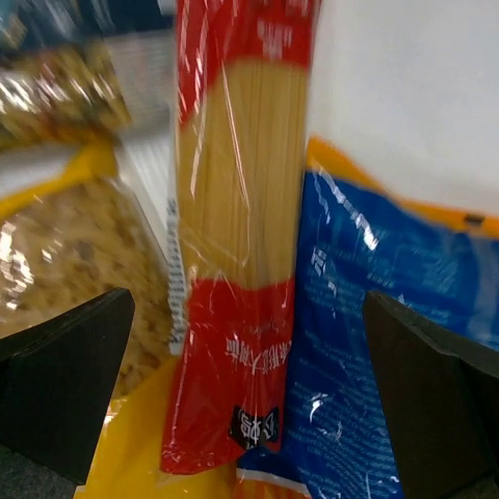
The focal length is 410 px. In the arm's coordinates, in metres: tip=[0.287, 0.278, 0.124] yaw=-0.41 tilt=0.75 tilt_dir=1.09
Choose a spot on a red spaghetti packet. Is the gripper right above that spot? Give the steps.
Red spaghetti packet: at (228, 389)
Going straight down, the gripper lands at: (244, 271)
Gap right in the picture ≈ -0.008 m
Gap up in the picture ≈ -0.059 m
Picture right, in the arm's axes = (cos(yaw), sin(yaw)) = (cos(-0.41), sin(-0.41)) = (0.917, -0.399)
Picture up, in the arm's axes = (-sin(yaw), cos(yaw)) = (0.399, 0.917)
Move = gap right · picture right + gap up · picture up = -0.008 · (0.917, -0.399) + (-0.059) · (0.399, 0.917) = (-0.031, -0.051) m
New position = tip + move = (0.287, 0.278) + (-0.031, -0.051) = (0.256, 0.227) m
Length of the move = √((-0.031)² + (-0.051)²) = 0.060 m
Lined up (within 0.02 m)? 0.060 ≥ 0.02, so no
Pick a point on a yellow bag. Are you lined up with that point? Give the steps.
Yellow bag: at (126, 462)
Going straight down, the gripper lands at: (244, 271)
Gap right in the picture ≈ -0.063 m
Gap up in the picture ≈ -0.101 m
Picture right, in the arm's axes = (cos(yaw), sin(yaw)) = (cos(-0.41), sin(-0.41)) = (0.917, -0.399)
Picture up, in the arm's axes = (-sin(yaw), cos(yaw)) = (0.399, 0.917)
Move = gap right · picture right + gap up · picture up = -0.063 · (0.917, -0.399) + (-0.101) · (0.399, 0.917) = (-0.098, -0.067) m
New position = tip + move = (0.287, 0.278) + (-0.098, -0.067) = (0.189, 0.211) m
Length of the move = √((-0.098)² + (-0.067)²) = 0.119 m
Lined up (within 0.02 m)? 0.119 ≥ 0.02, so no
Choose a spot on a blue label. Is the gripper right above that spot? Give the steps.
Blue label: at (494, 291)
Going straight down, the gripper lands at: (244, 271)
Gap right in the picture ≈ 0.129 m
Gap up in the picture ≈ -0.011 m
Picture right, in the arm's axes = (cos(yaw), sin(yaw)) = (cos(-0.41), sin(-0.41)) = (0.917, -0.399)
Picture up, in the arm's axes = (-sin(yaw), cos(yaw)) = (0.399, 0.917)
Move = gap right · picture right + gap up · picture up = 0.129 · (0.917, -0.399) + (-0.011) · (0.399, 0.917) = (0.114, -0.062) m
New position = tip + move = (0.287, 0.278) + (0.114, -0.062) = (0.401, 0.216) m
Length of the move = √(0.114² + (-0.062)²) = 0.130 m
Lined up (within 0.02 m)? 0.130 ≥ 0.02, so no
